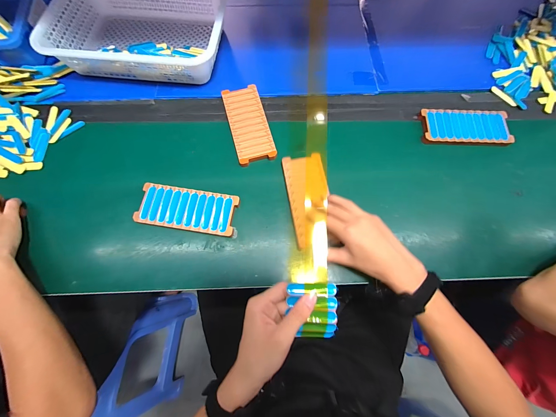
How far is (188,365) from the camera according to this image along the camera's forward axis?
1.004 metres

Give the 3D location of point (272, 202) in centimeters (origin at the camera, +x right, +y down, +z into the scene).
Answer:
(-1.0, -1.0, 43.3)

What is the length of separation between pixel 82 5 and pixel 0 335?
67.6cm

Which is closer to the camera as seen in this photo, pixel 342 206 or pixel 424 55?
pixel 342 206

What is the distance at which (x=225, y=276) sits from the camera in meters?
0.399

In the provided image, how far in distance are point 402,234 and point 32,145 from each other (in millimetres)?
726

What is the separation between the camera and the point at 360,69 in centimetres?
53.4

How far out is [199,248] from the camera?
0.409 m

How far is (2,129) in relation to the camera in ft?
1.529

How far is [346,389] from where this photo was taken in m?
0.400

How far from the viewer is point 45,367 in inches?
12.20

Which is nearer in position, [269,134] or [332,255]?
[332,255]

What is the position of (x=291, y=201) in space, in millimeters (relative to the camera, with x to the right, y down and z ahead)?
(25, -14, 424)

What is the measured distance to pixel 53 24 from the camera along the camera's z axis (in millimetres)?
484

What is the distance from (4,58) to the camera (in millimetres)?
482

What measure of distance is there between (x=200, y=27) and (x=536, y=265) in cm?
87.2

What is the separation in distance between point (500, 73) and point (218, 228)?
0.711m

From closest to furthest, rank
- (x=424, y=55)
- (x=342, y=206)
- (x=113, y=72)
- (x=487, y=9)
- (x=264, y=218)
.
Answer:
1. (x=342, y=206)
2. (x=264, y=218)
3. (x=113, y=72)
4. (x=424, y=55)
5. (x=487, y=9)

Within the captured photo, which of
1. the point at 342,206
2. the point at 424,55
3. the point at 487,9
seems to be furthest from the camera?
the point at 487,9

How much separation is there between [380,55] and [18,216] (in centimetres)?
79.4

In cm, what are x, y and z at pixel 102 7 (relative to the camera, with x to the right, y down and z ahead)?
(-42.7, -49.0, 56.9)

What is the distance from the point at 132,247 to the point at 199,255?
4.53 inches

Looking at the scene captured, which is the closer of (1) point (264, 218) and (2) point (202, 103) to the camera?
(1) point (264, 218)
